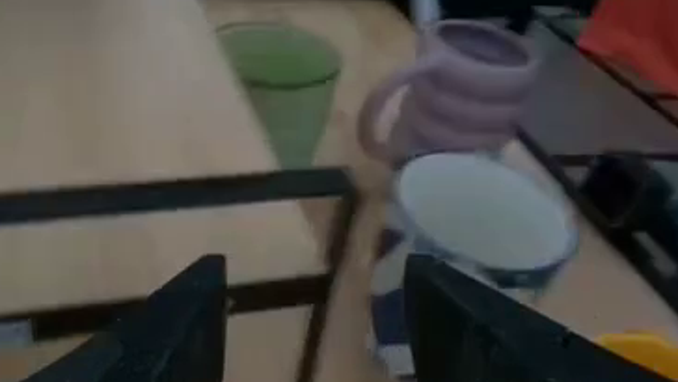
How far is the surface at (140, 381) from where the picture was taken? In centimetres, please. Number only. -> 6.1
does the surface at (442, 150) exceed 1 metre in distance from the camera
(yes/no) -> no
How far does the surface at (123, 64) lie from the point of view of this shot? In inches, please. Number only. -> 9.8
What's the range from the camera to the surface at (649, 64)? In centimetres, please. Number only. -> 271.6
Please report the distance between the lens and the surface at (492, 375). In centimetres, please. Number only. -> 7.7
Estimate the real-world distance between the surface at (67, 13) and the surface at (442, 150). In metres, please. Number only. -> 0.276
